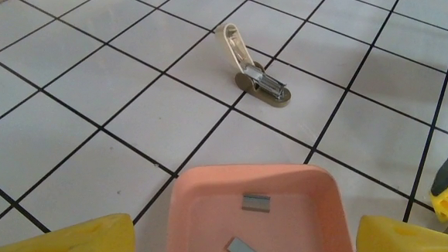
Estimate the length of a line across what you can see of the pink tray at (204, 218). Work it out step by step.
Real span ≈ 13.1 cm
Edges: (168, 233), (347, 233)
Apparent span = 347 - 168 = 179 px
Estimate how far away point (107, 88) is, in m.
0.357
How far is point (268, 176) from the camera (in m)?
0.258
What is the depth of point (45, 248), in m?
0.071
